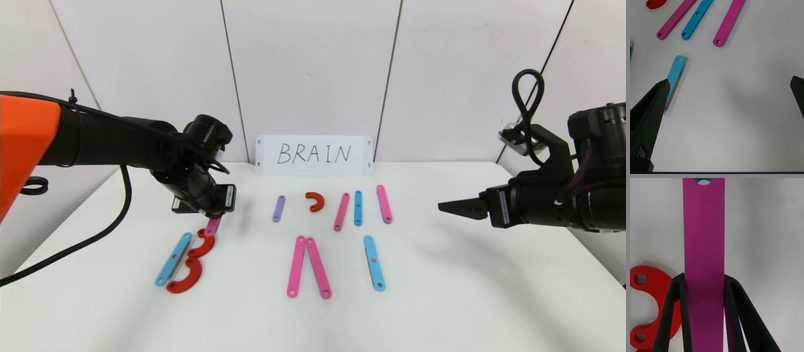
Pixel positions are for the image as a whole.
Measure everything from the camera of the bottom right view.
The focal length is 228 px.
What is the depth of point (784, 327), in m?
0.19
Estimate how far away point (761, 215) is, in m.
0.17
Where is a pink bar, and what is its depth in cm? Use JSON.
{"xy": [703, 236], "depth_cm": 11.3}
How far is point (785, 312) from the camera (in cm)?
18.9
